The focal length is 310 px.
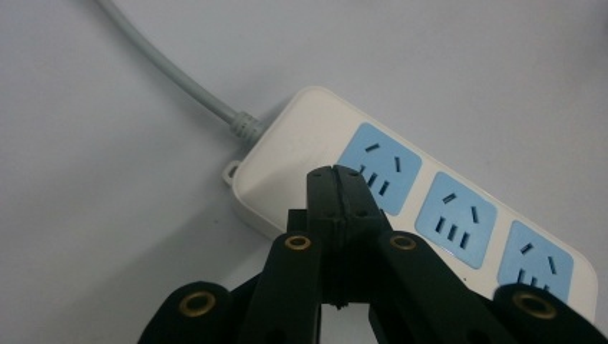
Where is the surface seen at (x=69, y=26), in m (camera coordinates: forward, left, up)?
(0.167, 0.127, 0.079)

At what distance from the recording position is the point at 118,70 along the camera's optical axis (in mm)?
164

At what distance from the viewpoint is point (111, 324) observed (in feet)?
0.41

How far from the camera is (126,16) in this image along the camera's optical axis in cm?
17.8

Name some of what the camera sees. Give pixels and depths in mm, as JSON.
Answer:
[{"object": "power strip", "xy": [400, 208], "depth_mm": 136}]

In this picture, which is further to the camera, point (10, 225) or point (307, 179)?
point (10, 225)

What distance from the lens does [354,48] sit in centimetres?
20.3

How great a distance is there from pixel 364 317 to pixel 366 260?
8.0 centimetres

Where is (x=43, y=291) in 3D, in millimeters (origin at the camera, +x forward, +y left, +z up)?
(124, 105, -48)

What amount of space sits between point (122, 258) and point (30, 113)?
8.4cm

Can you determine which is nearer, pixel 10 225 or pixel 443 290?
pixel 443 290

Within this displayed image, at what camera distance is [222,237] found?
145 millimetres

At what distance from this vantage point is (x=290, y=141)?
0.451 feet

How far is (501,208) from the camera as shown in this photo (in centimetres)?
14.6

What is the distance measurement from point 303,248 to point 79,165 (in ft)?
0.42

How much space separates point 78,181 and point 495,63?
0.886 ft

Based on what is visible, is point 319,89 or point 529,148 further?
point 529,148

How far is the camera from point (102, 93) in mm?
158
